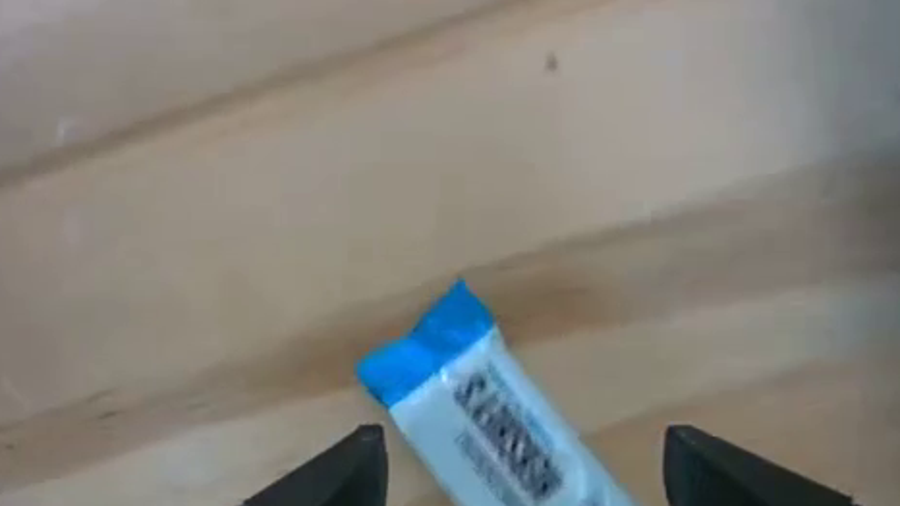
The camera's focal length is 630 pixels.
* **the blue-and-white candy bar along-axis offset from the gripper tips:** 2.5 centimeters.
